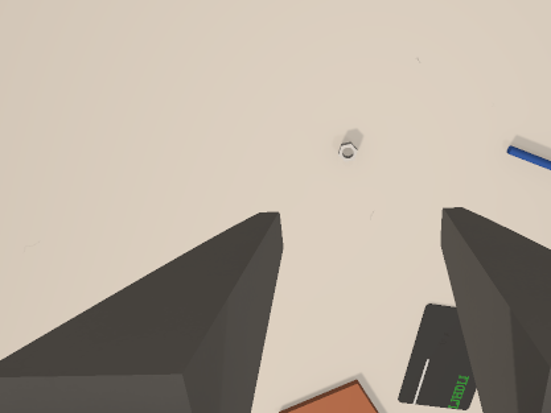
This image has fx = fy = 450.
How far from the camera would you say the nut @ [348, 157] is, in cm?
About 25cm
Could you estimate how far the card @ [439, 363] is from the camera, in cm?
About 30cm
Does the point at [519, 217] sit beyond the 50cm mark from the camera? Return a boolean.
False
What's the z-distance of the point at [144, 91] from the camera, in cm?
About 25cm
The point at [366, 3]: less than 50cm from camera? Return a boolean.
True
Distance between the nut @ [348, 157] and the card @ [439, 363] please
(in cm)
About 16cm
